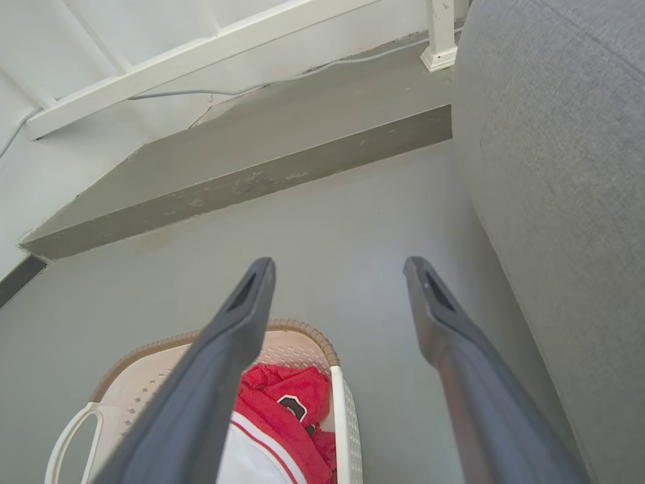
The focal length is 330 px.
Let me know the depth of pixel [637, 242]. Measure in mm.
138
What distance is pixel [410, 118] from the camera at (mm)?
563
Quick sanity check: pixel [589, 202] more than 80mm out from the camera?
yes
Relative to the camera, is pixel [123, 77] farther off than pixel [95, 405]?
yes
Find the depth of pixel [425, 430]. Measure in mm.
348
